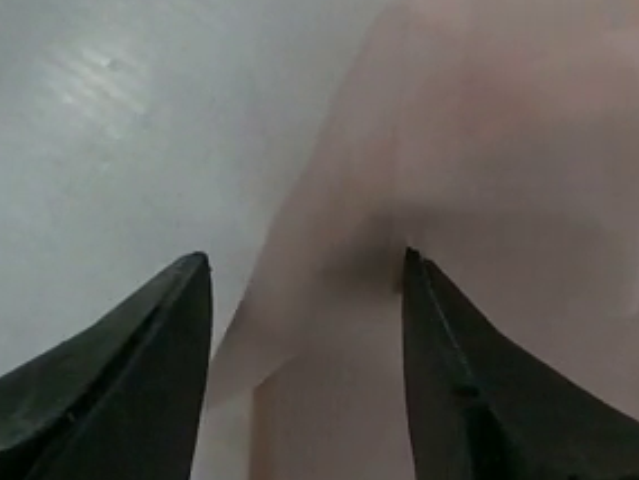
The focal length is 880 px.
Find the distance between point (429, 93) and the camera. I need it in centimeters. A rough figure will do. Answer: 14 centimetres
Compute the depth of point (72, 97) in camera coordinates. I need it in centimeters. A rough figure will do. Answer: 18 centimetres
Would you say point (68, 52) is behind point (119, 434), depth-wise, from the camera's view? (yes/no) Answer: yes
